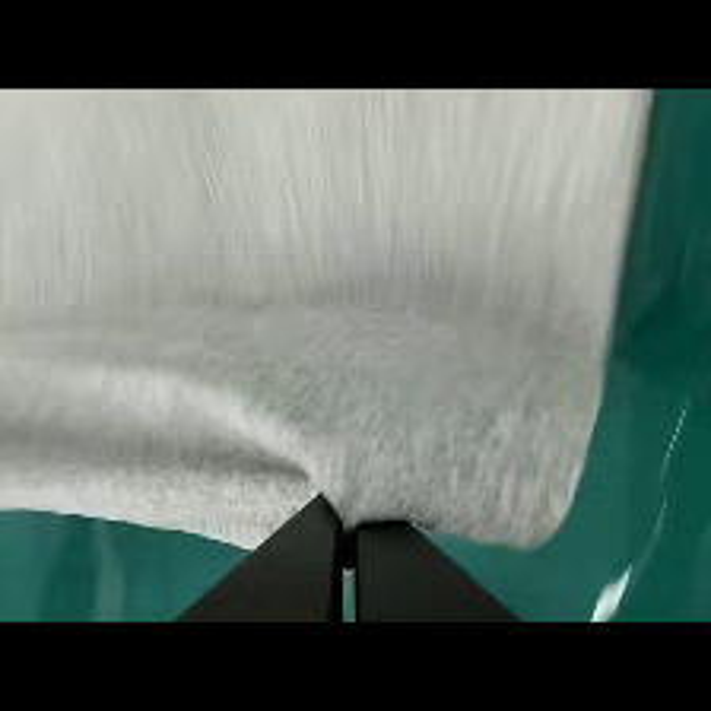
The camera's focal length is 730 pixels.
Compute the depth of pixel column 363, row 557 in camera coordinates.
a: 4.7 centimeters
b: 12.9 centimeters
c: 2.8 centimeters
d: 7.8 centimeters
b
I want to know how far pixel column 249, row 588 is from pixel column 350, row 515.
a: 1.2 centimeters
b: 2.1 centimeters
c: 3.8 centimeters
c
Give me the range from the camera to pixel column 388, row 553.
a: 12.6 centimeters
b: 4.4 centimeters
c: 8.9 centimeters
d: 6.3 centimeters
a
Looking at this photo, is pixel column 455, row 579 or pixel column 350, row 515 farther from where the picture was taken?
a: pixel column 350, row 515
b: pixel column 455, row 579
a
